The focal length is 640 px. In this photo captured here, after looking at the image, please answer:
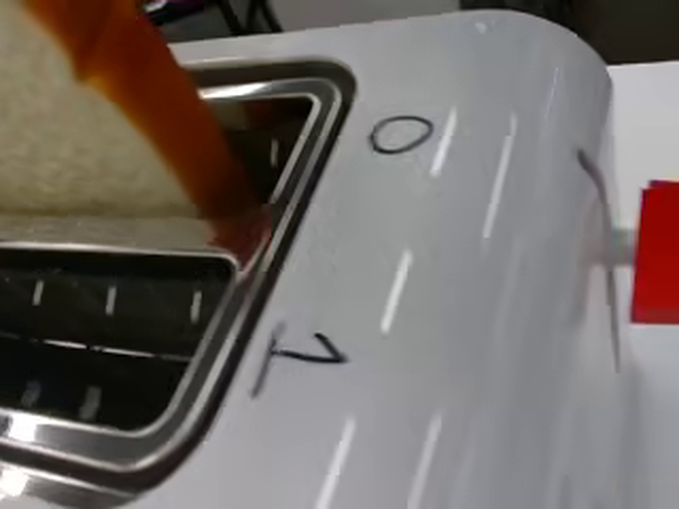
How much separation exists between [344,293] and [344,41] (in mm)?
74

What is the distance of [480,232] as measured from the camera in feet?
0.366

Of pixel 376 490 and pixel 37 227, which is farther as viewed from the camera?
pixel 37 227

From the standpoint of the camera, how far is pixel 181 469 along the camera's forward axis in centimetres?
10.5

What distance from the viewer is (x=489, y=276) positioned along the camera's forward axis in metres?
0.107

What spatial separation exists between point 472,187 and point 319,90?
5.1cm

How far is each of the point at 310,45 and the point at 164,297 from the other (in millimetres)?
72

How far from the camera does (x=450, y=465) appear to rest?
0.092m

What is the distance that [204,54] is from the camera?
17.6 centimetres

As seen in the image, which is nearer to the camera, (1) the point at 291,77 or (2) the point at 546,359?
(2) the point at 546,359

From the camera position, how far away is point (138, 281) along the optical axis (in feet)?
0.494

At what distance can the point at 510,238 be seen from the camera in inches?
4.37

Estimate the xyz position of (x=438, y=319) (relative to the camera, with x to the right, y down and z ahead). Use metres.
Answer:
(0.016, 0.011, 0.104)

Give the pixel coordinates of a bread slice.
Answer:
(75, 136)

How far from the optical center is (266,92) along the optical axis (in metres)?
0.158

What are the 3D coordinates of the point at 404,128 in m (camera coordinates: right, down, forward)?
(0.013, -0.026, 0.132)

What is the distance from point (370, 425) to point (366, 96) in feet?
0.248
